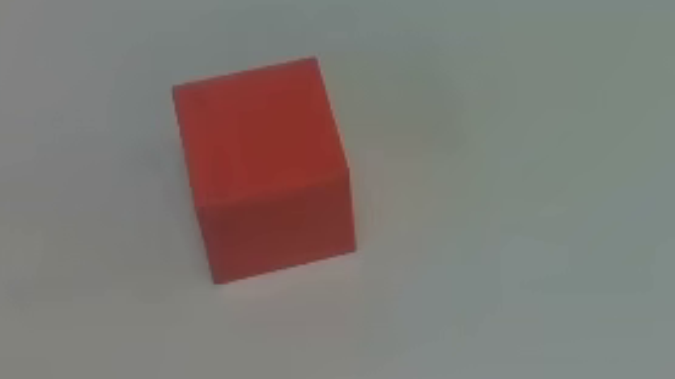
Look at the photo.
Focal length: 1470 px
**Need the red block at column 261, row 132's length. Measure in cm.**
5.4

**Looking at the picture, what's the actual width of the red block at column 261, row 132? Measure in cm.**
3.9

